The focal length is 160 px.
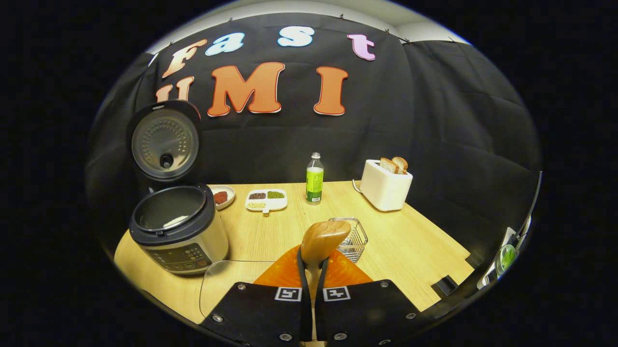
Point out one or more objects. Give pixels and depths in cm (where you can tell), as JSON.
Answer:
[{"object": "green bottle", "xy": [314, 179], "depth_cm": 53.0}, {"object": "wooden spoon", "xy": [324, 237], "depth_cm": 10.0}, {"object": "divided dish", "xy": [266, 199], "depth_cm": 57.5}, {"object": "rice cooker", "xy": [179, 234]}, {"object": "clear glass bowl", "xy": [223, 284]}, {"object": "wire chopstick holder", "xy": [355, 239]}]

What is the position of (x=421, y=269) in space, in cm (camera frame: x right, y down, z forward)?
(27.6, 26.1, 23.7)

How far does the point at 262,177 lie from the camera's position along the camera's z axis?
755 mm

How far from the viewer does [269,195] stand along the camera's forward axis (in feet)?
1.99

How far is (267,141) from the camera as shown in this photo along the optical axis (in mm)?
684

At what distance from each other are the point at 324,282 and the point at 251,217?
45.4 cm

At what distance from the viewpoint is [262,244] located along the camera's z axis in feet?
1.17

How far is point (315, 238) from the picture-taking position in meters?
0.10

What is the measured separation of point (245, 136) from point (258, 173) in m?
0.22

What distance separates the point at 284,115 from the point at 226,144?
1.048 ft

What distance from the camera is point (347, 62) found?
57.0 centimetres

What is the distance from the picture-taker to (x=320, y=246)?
3.97 inches

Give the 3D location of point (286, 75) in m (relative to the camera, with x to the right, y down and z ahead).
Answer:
(-0.109, -0.531, 0.559)

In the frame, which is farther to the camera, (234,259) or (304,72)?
(304,72)

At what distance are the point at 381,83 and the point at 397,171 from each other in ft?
1.98

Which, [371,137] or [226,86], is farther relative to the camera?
[371,137]

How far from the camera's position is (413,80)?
2.096 ft

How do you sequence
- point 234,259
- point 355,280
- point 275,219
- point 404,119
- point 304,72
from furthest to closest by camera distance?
point 404,119 → point 304,72 → point 275,219 → point 234,259 → point 355,280
